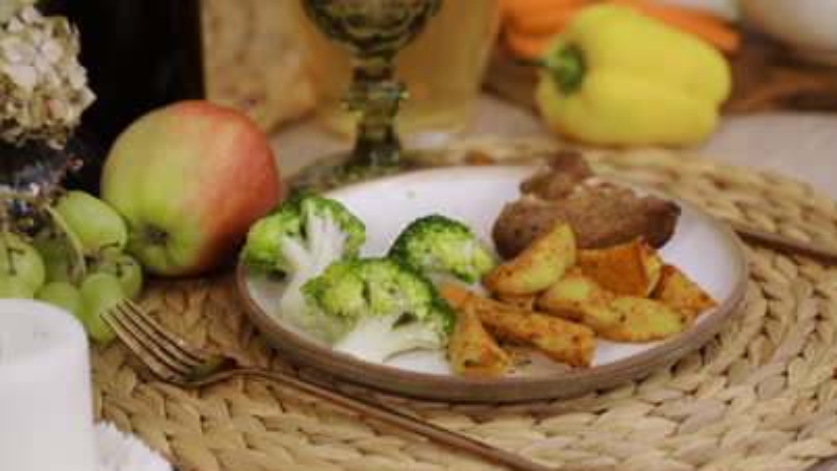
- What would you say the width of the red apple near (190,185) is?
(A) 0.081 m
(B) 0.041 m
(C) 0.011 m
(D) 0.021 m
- A
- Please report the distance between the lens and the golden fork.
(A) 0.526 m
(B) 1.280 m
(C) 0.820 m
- C
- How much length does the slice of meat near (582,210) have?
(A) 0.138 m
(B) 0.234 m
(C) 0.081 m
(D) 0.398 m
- C
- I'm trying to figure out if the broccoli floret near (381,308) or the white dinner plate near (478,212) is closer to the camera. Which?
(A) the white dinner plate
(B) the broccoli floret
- B
